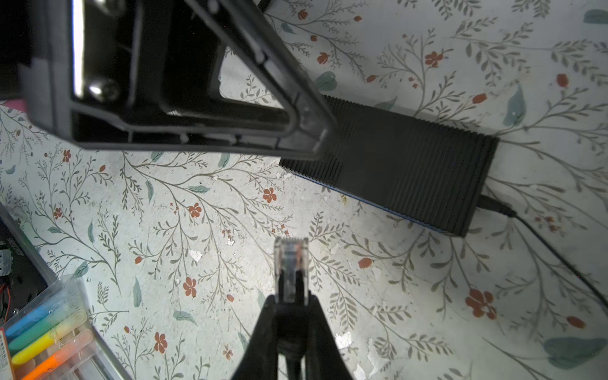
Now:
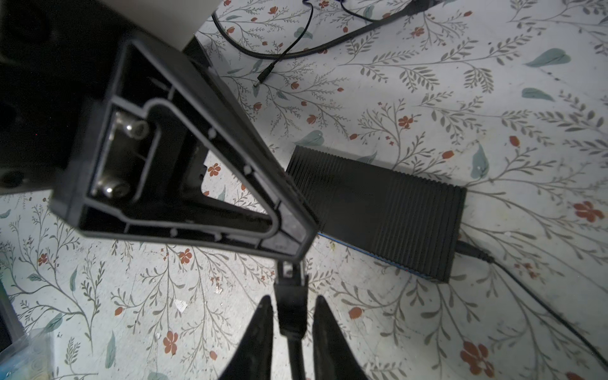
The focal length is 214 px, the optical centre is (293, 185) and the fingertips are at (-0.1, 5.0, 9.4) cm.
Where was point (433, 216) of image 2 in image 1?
[456, 168]
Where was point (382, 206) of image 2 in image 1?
[400, 158]
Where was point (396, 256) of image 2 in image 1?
[412, 211]
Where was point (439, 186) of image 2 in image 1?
[466, 135]
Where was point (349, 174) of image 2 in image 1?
[364, 121]
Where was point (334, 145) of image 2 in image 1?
[348, 89]
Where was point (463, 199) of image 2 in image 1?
[493, 150]
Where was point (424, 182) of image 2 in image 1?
[448, 130]
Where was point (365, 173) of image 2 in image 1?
[382, 120]
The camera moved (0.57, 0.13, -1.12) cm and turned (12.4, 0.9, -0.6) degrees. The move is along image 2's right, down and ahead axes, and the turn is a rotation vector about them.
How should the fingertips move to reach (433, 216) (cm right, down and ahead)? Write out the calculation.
Match in image 1: (456, 168)
Lens distortion: small
Corrected for the turn = (456, 168) rotated by (-12.4, -0.9, 0.6) degrees = (452, 216)
Shift in x = 452 - 433 = 19 px
Pixels from centre = 452 - 293 = 159 px
Depth = (focal length × move right - pixels from centre × move ahead) / shift = (214 × 0.57 - 159 × (-1.12)) / 19 = (121.98 - (-178.08)) / 19 = 300.06 / 19 = 15.8 cm
Right of the camera ≈ 10.4 cm
Down from the camera ≈ 2.1 cm
Offset = (right, down, depth) - fingertips = (10.4, 2.1, 15.8) - (-0.1, 5.0, 9.4) = (10.5, -2.9, 6.4) cm
Between the fingers? no
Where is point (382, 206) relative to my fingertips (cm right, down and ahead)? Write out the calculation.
Match in image 1: (400, 158)
Lens distortion: small
Corrected for the turn = (400, 158) rotated by (-12.4, -0.9, 0.6) degrees = (396, 206)
Shift in x = 396 - 382 = 14 px
Pixels from centre = 396 - 293 = 103 px
Depth = (focal length × move right - pixels from centre × move ahead) / shift = (214 × 0.57 - 103 × (-1.12)) / 14 = (121.98 - (-115.36)) / 14 = 237.34 / 14 = 17.0 cm
Right of the camera = (x - centre x) × depth / focal length = (382 - 293) × 17.0 / 214 = 7.1 cm
Down from the camera = (y - centre y) × depth / focal length = (206 - 185) × 17.0 / 214 = 1.7 cm
Offset = (right, down, depth) - fingertips = (7.1, 1.7, 17.0) - (-0.1, 5.0, 9.4) = (7.2, -3.3, 7.6) cm
Between the fingers? no
